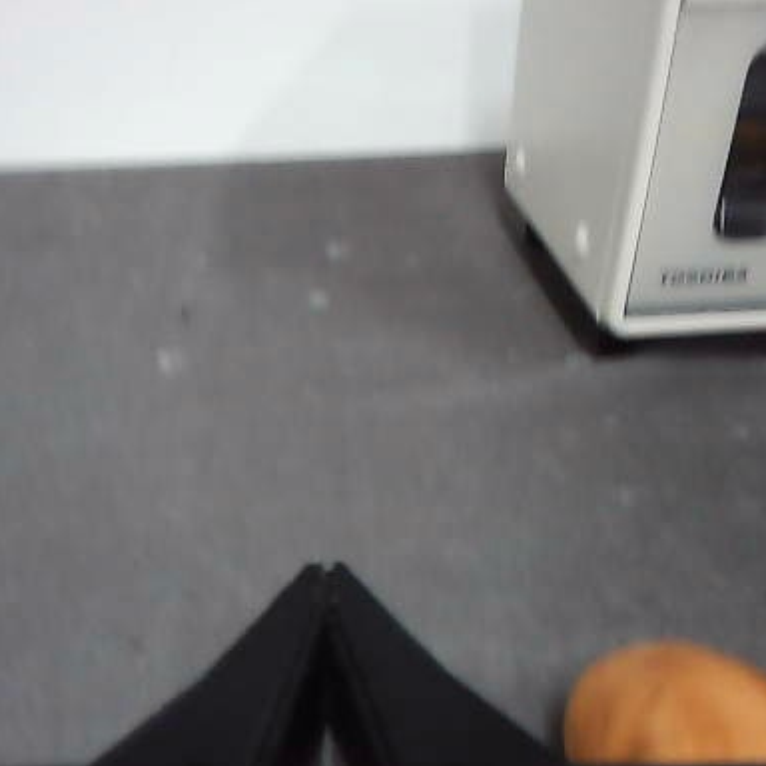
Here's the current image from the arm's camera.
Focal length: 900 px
| horizontal and vertical gripper correction for the oven at <609, 172> | right 12.8 cm, then up 2.9 cm |
| horizontal and vertical gripper correction for the vegetable at <697, 707> | right 8.6 cm, then down 6.8 cm |
| jaw tips to the vegetable at <697, 707> forward along the tool axis | 7.0 cm |
| forward gripper travel left to the oven at <609, 172> | 32.0 cm |
